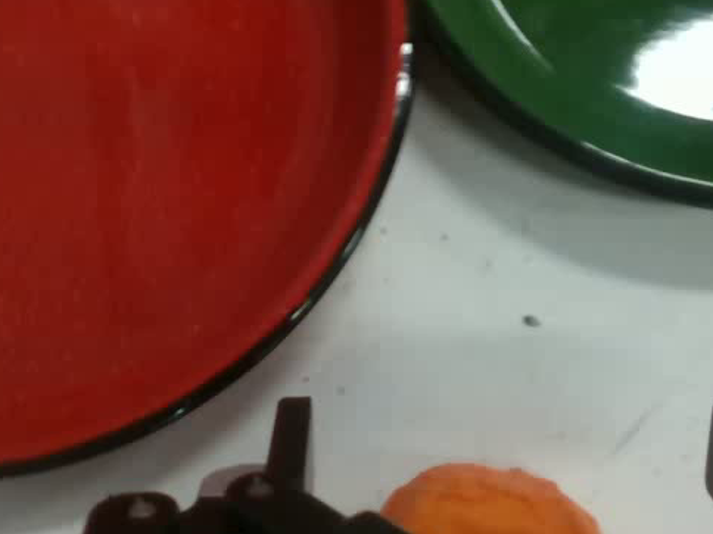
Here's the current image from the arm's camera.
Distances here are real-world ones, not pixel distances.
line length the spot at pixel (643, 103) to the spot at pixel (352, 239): 10 cm.
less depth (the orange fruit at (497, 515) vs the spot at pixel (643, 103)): The orange fruit at (497, 515).
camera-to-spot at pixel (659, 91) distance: 27 cm.
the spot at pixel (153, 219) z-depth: 27 cm.
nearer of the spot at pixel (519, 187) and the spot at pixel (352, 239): The spot at pixel (352, 239).
